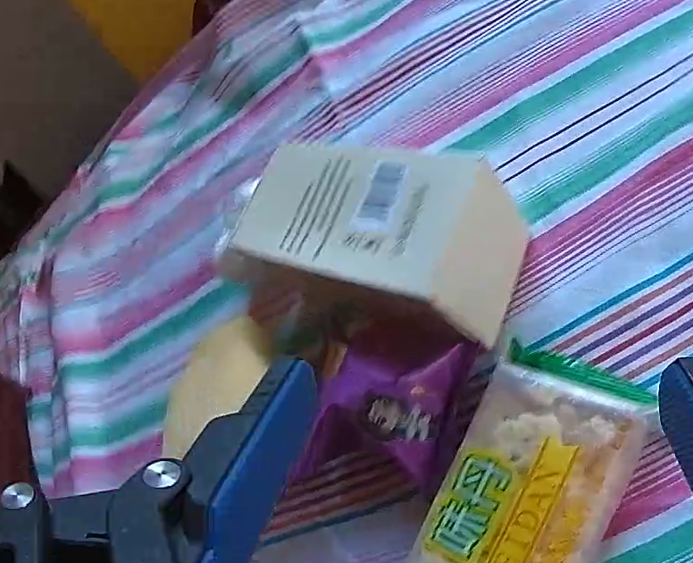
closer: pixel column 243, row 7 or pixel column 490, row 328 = Pixel column 490, row 328
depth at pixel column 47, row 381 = 0.38 m
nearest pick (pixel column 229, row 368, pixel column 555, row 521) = Pixel column 555, row 521
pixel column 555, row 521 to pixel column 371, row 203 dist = 0.11 m
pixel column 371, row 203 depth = 0.18 m
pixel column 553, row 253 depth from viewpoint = 0.19 m
